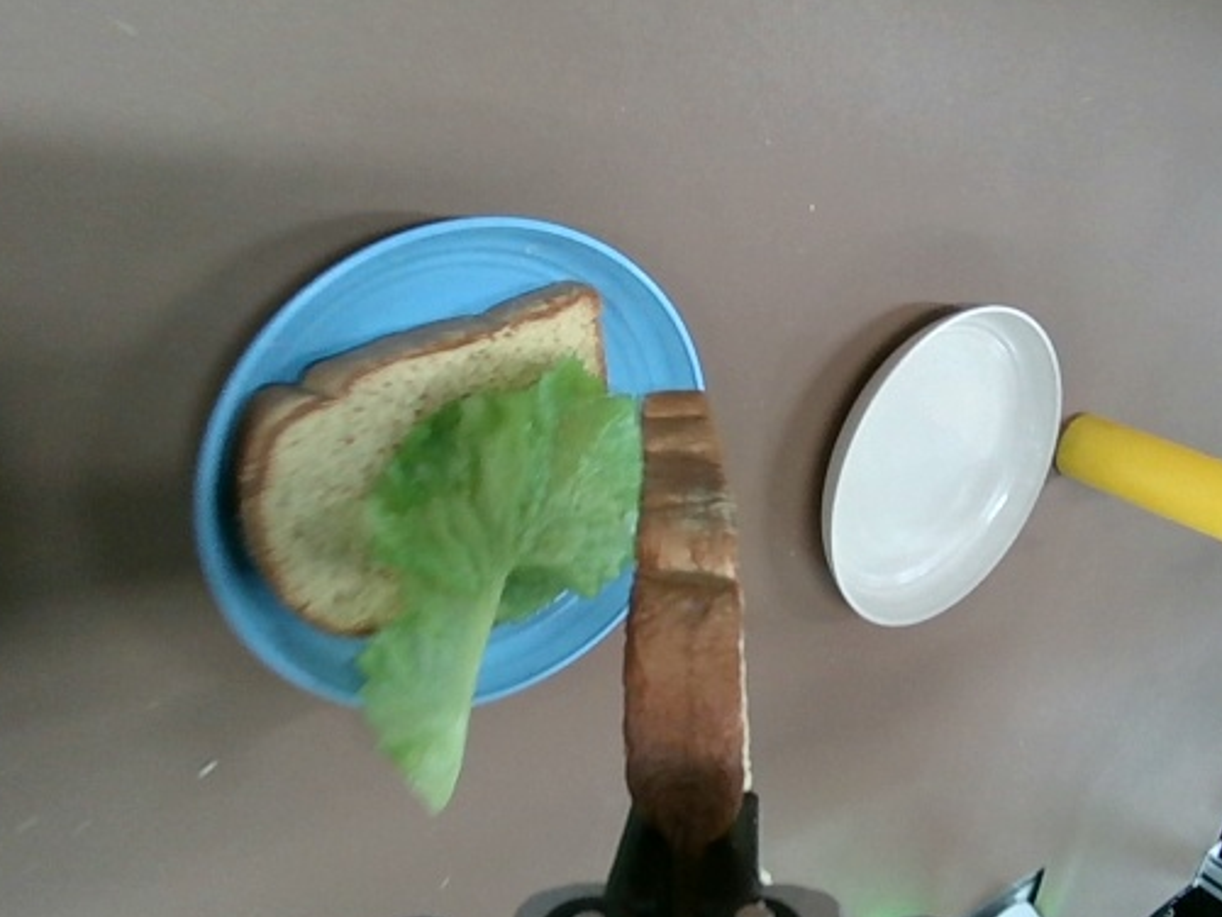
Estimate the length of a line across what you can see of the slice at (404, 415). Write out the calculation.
Actual size ≈ 12.9 cm
Endpoints: (265, 574), (501, 305)
Size in pixels = √((501 − 265)² + (574 − 305)²) = 358 px
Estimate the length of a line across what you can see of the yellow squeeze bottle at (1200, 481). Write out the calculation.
Actual size ≈ 5.1 cm
Endpoints: (1180, 524), (1213, 456)
Size in pixels = √((1213 − 1180)² + (524 − 456)²) = 76 px
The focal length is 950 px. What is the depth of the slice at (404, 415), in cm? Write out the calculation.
Depth = focal length × actual size ÷ size in pixels = 950 × 12.9 ÷ 358 = 34.2 cm
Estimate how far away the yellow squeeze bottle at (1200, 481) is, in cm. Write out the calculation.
Depth = focal length × actual size ÷ size in pixels = 950 × 5.1 ÷ 76 = 63.8 cm
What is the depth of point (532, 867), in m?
0.503
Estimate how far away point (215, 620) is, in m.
0.346
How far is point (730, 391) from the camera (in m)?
0.468
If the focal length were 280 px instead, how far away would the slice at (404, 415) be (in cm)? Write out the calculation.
Depth = focal length × actual size ÷ size in pixels = 280 × 12.9 ÷ 358 = 10.1 cm
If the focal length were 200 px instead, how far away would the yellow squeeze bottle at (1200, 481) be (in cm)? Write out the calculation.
Depth = focal length × actual size ÷ size in pixels = 200 × 5.1 ÷ 76 = 13.4 cm
